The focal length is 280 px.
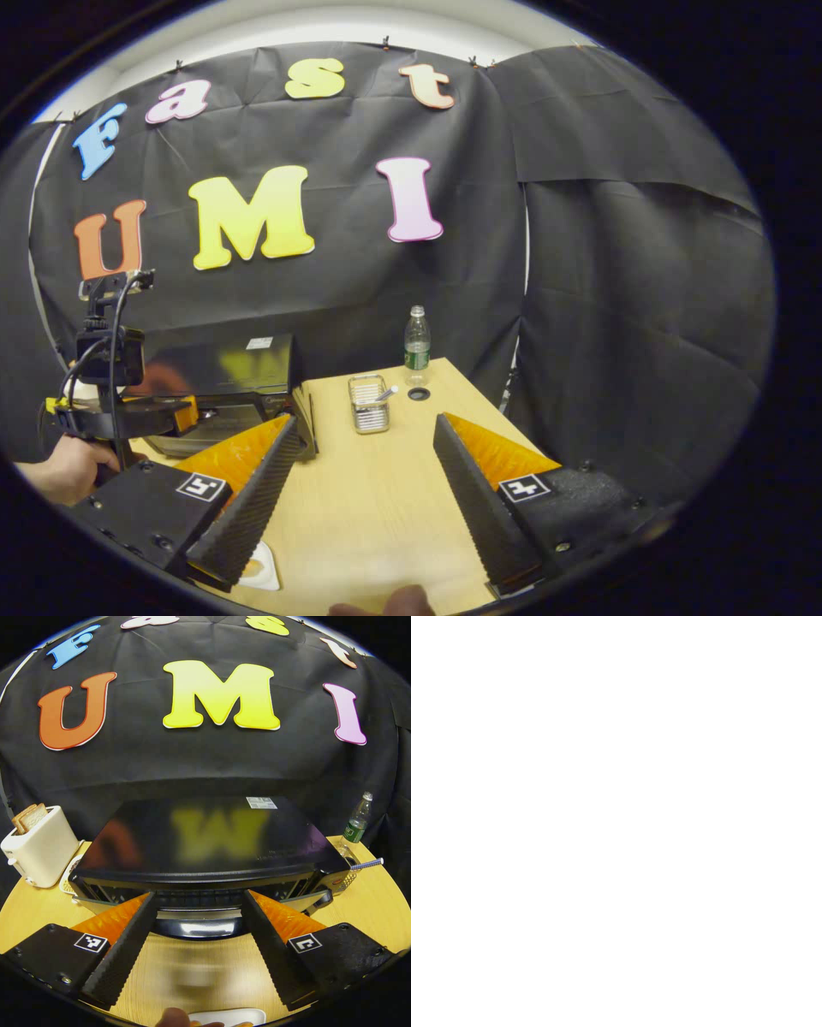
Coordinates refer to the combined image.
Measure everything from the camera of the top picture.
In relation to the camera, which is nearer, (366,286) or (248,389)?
(248,389)

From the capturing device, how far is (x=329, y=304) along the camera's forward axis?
74.1 centimetres

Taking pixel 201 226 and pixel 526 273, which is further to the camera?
pixel 526 273

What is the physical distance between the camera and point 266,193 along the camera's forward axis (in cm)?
61.8

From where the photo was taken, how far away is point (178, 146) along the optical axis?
444 millimetres

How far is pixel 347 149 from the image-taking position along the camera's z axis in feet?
2.187

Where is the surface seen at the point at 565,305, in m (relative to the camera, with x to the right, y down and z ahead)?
(0.520, -0.011, 0.814)

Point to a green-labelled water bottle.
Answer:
(416,343)

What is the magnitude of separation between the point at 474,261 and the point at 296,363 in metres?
0.644

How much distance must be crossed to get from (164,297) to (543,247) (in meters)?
1.225

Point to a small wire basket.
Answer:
(369, 404)

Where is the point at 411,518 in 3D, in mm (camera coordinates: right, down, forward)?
(18, 355, 294)

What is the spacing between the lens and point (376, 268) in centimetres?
76.7

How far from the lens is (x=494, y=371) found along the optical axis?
102.8 centimetres

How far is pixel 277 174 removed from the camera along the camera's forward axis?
2.016 ft

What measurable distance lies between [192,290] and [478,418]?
0.815 metres

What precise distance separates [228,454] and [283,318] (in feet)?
2.227

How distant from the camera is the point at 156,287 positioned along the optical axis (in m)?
0.531

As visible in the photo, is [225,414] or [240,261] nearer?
[225,414]
